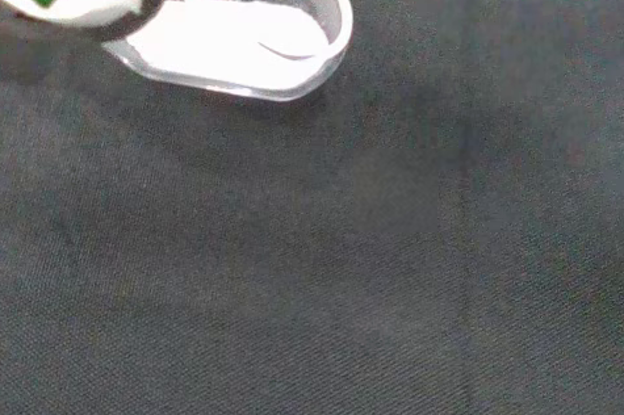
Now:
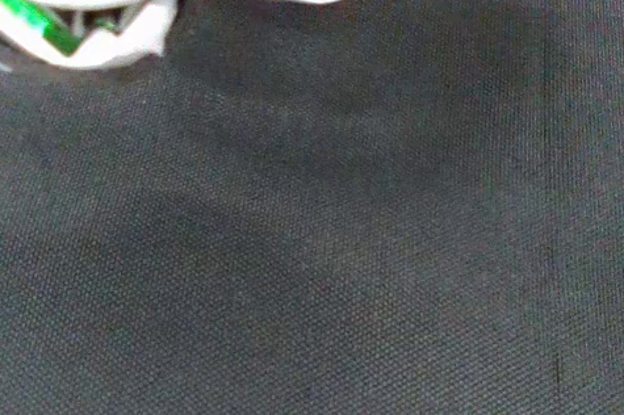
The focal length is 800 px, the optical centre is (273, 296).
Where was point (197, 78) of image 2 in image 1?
[186, 164]
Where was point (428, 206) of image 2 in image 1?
[371, 268]
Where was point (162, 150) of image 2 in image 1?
[159, 226]
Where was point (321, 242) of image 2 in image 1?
[286, 299]
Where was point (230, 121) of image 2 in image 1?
[213, 200]
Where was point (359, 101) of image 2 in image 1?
[316, 180]
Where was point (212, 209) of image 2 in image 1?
[200, 275]
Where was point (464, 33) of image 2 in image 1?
[401, 118]
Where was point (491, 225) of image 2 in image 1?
[420, 282]
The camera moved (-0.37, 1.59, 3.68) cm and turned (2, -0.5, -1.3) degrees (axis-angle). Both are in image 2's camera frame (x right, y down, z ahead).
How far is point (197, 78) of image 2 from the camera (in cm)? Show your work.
Match in image 1: (186, 164)
Lens distortion: small
With the camera's turn undone = (186, 164) rotated by (-2, 0.5, 1.3) degrees = (196, 191)
Disparity in y = 191 - 78 = 113 px
Pixels from centre = 191 - 296 = -105 px
Depth = (focal length × move down - pixels from centre × move ahead) / disparity = (800 × 1.59 - (-105) × 3.68) / 113 = (1272 - (-386.4)) / 113 = 1658.4 / 113 = 14.7 cm
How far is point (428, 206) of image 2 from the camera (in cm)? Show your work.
Match in image 1: (371, 268)
Lens distortion: small
With the camera's turn undone = (371, 268) rotated by (-2, 0.5, 1.3) degrees = (378, 298)
Disparity in y = 298 - 206 = 92 px
Pixels from centre = 298 - 296 = 2 px
Depth = (focal length × move down - pixels from centre × move ahead) / disparity = (800 × 1.59 - 2 × 3.68) / 92 = (1272 - 7.36) / 92 = 1264.64 / 92 = 13.7 cm
